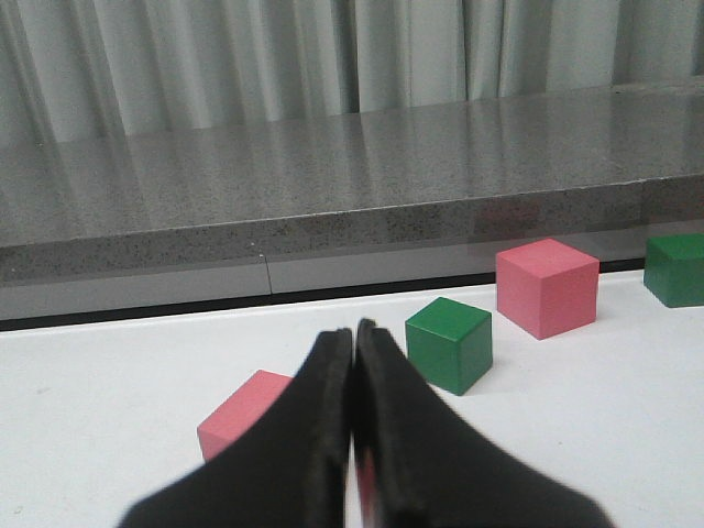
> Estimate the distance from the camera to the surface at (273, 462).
about 2.7 inches
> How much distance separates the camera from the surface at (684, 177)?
about 20.4 inches
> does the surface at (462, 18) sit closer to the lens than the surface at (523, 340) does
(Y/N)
N
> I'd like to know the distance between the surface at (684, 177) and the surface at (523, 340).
about 9.0 inches
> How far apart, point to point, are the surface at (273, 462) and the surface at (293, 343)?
about 17.3 inches
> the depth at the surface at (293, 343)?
about 19.7 inches
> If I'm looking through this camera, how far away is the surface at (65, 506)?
about 13.8 inches
